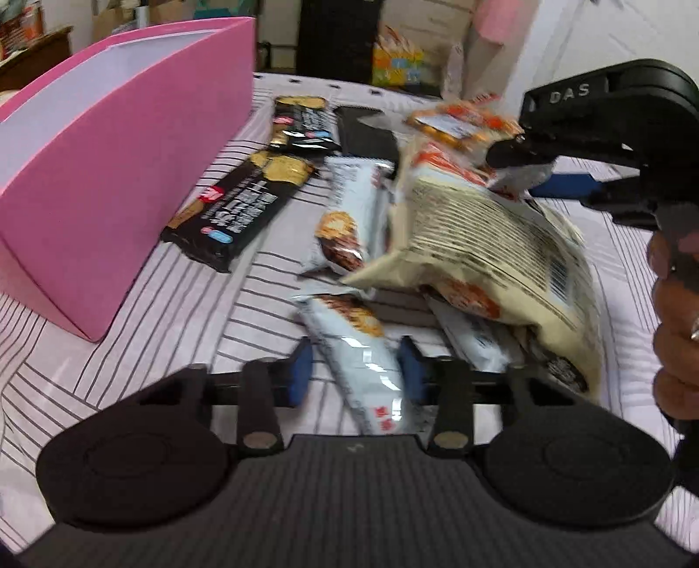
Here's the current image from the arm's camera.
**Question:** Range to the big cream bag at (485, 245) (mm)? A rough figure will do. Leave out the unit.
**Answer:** 127

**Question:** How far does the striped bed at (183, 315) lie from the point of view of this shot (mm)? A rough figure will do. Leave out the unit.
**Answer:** 164

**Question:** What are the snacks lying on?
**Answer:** A white cloth with dark stripes.

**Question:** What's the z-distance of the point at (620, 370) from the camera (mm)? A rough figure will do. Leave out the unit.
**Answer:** 171

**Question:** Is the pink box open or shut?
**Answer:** The pink box is open at the top.

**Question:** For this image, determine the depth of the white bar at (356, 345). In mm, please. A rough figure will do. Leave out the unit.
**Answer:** 144

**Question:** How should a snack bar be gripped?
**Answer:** Gently, to avoid crushing it.

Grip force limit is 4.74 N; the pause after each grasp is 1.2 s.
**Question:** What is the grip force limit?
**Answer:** The grip force limit is 4.74 N.

